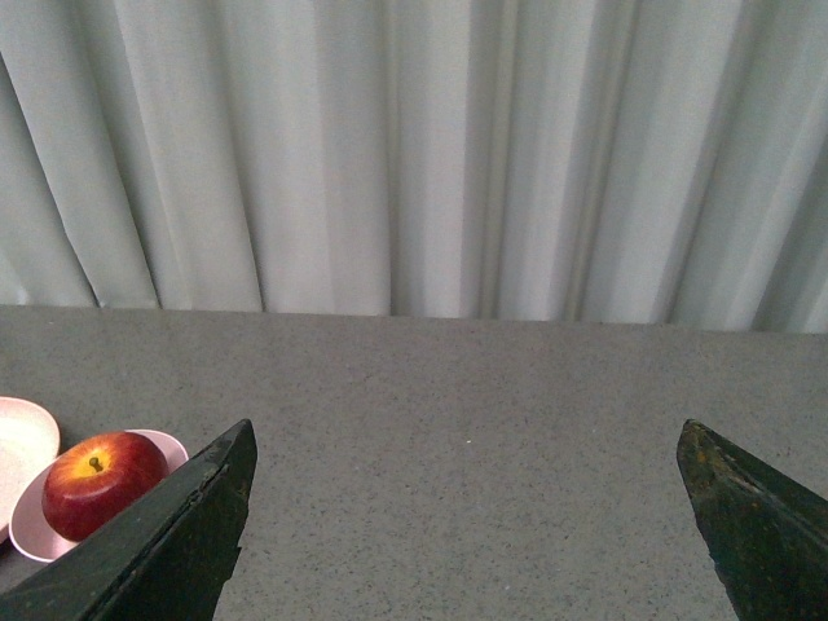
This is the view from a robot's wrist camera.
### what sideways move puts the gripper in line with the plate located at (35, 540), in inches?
left by 11.3 in

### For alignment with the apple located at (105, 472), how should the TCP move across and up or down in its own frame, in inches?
left by 8.9 in; down by 8.0 in

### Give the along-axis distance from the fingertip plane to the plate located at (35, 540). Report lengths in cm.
16.7 cm

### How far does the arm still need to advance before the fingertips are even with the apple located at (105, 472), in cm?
17.8 cm

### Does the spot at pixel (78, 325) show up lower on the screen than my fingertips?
no

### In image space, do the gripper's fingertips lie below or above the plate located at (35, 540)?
above

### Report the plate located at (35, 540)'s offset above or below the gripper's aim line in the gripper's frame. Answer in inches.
down by 10.3 in

